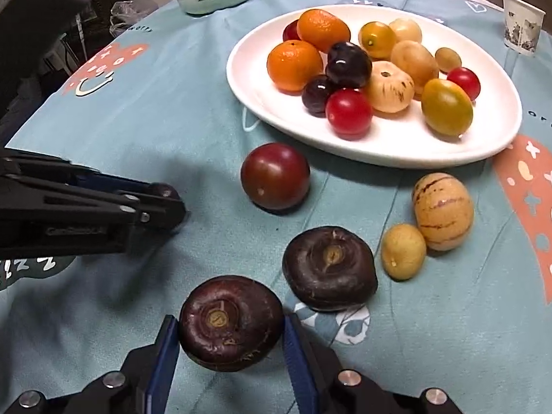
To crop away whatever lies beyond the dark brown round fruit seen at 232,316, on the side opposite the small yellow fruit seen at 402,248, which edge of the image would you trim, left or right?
left
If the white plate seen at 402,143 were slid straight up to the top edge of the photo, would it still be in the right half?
yes
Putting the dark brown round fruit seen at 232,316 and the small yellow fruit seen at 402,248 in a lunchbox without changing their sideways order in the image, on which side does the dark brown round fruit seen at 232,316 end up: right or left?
left
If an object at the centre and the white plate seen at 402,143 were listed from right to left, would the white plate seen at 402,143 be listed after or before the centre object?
before
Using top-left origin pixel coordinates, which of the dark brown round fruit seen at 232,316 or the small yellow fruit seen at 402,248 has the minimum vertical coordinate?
the small yellow fruit
